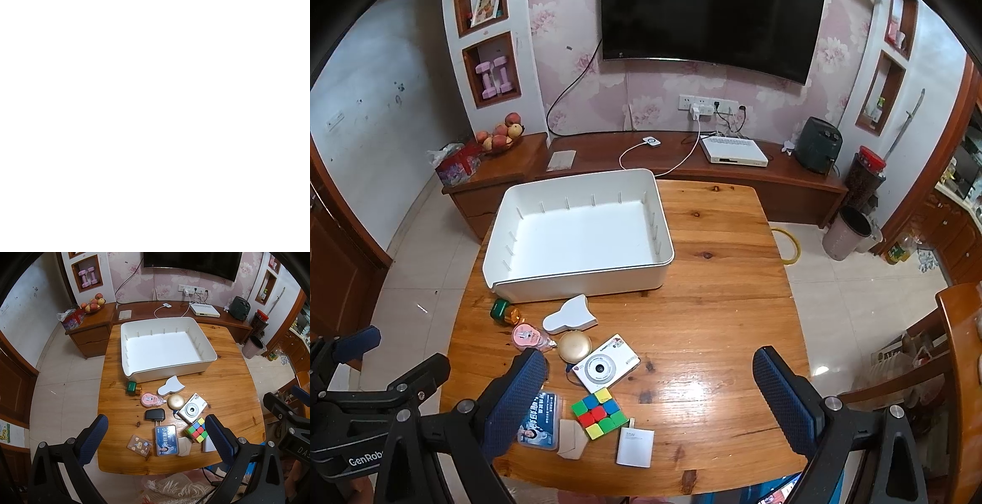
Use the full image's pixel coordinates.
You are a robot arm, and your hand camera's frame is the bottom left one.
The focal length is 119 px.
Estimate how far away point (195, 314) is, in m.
1.073
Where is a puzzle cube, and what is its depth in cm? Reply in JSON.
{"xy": [195, 429], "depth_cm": 32.9}
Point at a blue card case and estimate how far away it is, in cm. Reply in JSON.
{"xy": [166, 440], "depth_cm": 33.1}
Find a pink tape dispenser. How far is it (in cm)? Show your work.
Pixel: (150, 400)
Edge pixels: (140, 398), (161, 404)
Size in the image = sqrt((161 - 140)^2 + (404 - 398)^2) = 22 px
Actual size: about 7.5 cm
Distance from the camera = focal length * actual size / size in the image = 119 * 7.5 / 22 = 40.6 cm
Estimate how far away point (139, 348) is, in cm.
51.1
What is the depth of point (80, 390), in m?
1.108
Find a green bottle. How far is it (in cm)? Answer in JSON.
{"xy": [132, 386], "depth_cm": 40.7}
